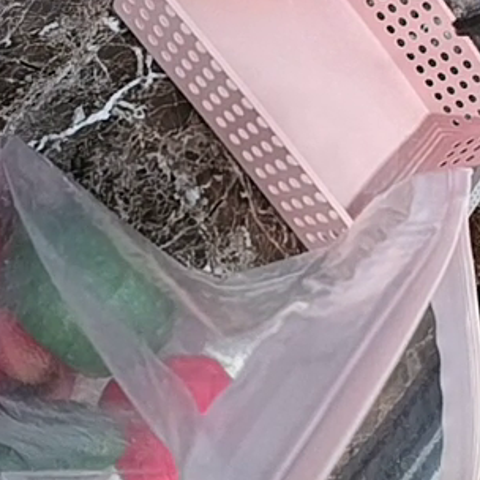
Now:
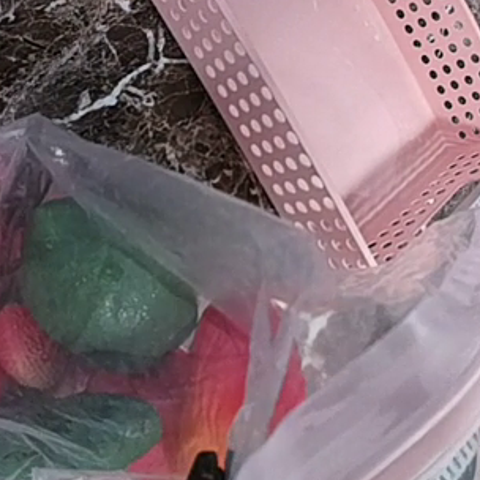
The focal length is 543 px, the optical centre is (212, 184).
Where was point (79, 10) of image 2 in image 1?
[71, 32]
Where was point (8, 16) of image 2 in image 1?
[5, 41]
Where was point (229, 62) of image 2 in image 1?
[209, 78]
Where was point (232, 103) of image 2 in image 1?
[218, 115]
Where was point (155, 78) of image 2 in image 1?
[145, 92]
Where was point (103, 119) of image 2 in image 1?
[97, 132]
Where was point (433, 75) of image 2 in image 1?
[420, 69]
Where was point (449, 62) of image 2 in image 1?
[433, 56]
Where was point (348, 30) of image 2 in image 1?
[331, 37]
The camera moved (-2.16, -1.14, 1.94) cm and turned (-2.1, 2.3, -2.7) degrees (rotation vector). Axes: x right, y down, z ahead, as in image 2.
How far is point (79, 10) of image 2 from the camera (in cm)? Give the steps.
Match in image 1: (71, 32)
Lens distortion: too large to triangulate
Depth: about 33.9 cm
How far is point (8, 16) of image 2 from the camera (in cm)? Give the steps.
Match in image 1: (5, 41)
Lens distortion: too large to triangulate
Depth: about 31.9 cm
